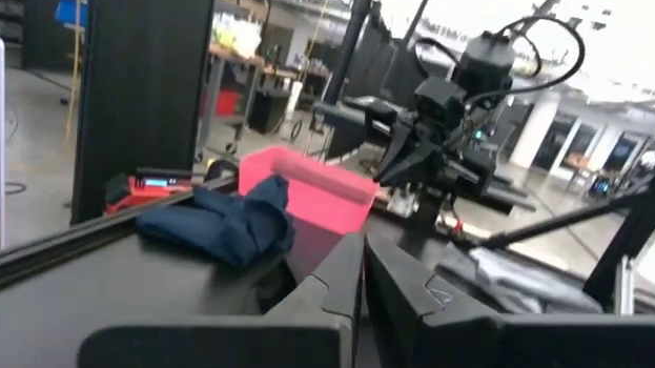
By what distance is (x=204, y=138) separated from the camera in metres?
3.245

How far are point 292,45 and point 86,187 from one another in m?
3.859

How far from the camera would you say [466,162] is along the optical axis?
404mm

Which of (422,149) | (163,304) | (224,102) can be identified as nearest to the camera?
(163,304)

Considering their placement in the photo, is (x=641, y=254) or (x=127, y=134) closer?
(x=641, y=254)

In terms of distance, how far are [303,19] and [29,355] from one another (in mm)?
5066

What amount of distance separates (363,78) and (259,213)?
118.7cm

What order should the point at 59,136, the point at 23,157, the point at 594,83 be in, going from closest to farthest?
1. the point at 23,157
2. the point at 59,136
3. the point at 594,83

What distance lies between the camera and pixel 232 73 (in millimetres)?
3366

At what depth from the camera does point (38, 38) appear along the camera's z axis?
4.173 meters

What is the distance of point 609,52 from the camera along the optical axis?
12.472ft

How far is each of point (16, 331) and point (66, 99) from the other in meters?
4.330

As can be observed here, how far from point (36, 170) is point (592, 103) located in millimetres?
5307

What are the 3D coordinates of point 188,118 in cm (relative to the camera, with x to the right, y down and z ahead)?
(-75.3, -35.7, 185.5)

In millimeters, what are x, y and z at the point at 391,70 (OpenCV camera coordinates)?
(273, -481, 1447)

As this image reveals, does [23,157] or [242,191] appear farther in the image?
[23,157]

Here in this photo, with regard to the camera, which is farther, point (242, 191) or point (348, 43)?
point (348, 43)

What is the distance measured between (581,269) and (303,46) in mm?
4693

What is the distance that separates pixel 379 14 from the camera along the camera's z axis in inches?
51.07

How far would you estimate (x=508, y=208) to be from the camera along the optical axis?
1.090 m

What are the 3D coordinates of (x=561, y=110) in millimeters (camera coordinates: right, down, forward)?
(2821, -880, 4029)

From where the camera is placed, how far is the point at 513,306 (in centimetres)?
52.8

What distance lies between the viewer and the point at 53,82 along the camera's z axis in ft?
13.208
